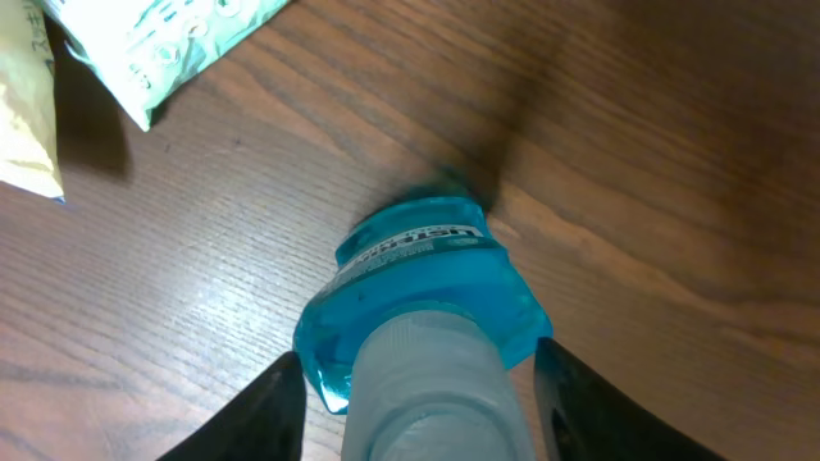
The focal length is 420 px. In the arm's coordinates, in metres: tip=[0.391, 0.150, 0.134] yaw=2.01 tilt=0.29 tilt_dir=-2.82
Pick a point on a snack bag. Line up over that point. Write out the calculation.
Snack bag: at (30, 172)
Where the gripper would land: (405, 380)
Error right in the image ≈ -0.166 m
Error up in the image ≈ 0.047 m
Image right, in the arm's axes = (cos(yaw), sin(yaw)) = (cos(2.01), sin(2.01)) = (-0.425, 0.905)
Image up, in the arm's axes = (-sin(yaw), cos(yaw)) = (-0.905, -0.425)
Move = error right × image right + error up × image up = -0.166 × (-0.425, 0.905) + 0.047 × (-0.905, -0.425) = (0.028, -0.170) m
Target = tip + move = (0.391, 0.150) + (0.028, -0.170) = (0.419, -0.020) m
Distance to move = √(0.028² + (-0.170)²) = 0.172 m
Lined up before moving (within 0.02 m)? 0.172 ≥ 0.02, so no
